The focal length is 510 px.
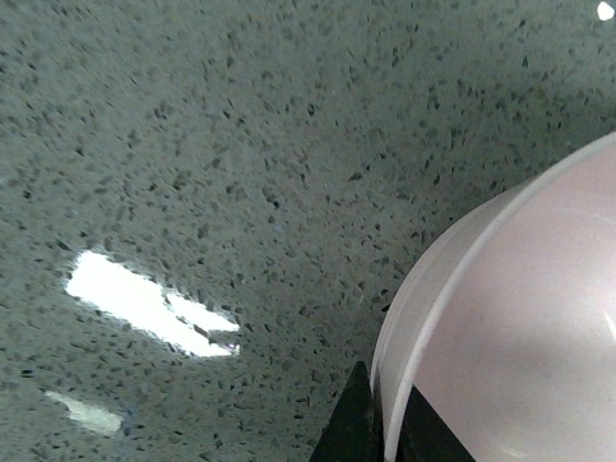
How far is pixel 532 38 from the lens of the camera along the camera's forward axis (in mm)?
134

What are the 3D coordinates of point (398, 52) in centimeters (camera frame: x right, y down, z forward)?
(2.3, -4.5, 13.2)

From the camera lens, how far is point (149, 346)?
0.13 m

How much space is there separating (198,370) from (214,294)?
0.02m

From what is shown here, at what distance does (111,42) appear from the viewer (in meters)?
0.13

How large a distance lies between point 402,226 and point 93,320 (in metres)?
0.08

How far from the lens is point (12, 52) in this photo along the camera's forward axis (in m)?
0.13

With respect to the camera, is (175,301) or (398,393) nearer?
(398,393)

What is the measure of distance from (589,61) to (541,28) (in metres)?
0.02

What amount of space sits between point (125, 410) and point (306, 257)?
6.1 cm

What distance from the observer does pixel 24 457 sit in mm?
126

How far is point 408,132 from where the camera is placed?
132mm

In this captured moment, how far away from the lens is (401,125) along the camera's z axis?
132 millimetres

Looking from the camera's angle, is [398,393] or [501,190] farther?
[501,190]

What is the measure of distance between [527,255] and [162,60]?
0.338 feet

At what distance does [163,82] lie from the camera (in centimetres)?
12.8

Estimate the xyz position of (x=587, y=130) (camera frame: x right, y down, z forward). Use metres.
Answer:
(0.074, -0.026, 0.134)

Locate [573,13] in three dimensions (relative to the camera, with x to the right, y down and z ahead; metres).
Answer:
(0.070, -0.057, 0.135)

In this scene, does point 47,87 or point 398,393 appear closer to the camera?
point 398,393

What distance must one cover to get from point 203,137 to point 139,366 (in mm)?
60

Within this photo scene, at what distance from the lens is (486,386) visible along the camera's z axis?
0.13 m
